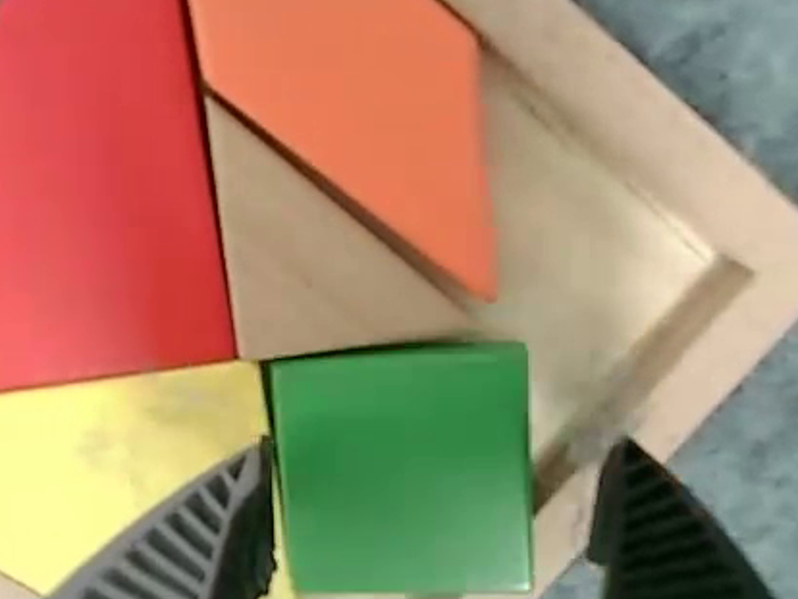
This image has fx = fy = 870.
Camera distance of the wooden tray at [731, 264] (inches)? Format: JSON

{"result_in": 4.7}

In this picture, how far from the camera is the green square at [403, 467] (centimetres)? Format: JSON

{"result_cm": 11.5}

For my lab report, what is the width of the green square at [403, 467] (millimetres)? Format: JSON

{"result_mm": 33}

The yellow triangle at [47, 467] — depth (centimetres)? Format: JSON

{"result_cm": 12.4}

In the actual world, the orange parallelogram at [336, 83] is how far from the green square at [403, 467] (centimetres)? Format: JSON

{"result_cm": 4.9}

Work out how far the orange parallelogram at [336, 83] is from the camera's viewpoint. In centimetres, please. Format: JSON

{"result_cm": 10.1}

